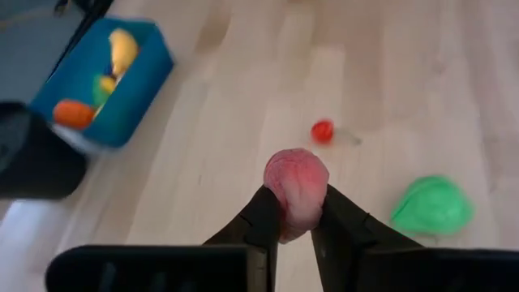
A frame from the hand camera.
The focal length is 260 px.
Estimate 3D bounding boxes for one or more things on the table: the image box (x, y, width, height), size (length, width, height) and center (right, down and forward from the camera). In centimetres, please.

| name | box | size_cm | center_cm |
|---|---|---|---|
| red cherry toy | [311, 119, 23, 25] | [2.4, 2.1, 2.1] | [7.1, -1.4, 29.6] |

